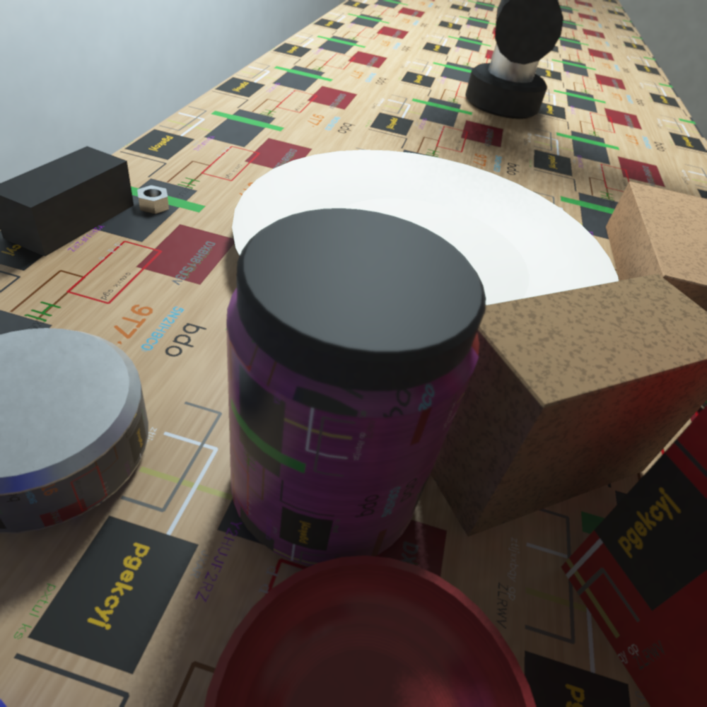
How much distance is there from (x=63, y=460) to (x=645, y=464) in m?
0.258

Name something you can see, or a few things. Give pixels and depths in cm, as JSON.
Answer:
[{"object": "box", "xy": [571, 396], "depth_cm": 17.8}, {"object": "block", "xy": [63, 199], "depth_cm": 32.5}]

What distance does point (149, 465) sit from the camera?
0.236 meters

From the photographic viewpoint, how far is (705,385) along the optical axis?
0.725 feet

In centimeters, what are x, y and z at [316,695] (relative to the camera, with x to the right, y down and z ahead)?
(-1.2, 11.3, 17.8)

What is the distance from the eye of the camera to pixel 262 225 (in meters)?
0.361

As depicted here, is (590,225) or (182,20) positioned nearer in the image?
(590,225)

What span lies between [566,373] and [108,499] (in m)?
0.185

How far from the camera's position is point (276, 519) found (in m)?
0.192

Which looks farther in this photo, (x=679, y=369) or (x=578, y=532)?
(x=578, y=532)

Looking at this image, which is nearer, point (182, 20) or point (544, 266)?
point (544, 266)

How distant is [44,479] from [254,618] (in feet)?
0.290

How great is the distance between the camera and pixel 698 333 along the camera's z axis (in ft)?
0.703

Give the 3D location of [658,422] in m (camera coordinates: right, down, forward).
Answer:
(0.129, 0.029, 0.229)

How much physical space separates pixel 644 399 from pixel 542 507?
7.1 centimetres

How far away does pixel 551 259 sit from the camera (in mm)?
392

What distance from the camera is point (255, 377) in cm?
15.2

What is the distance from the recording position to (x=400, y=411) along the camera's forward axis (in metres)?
0.148
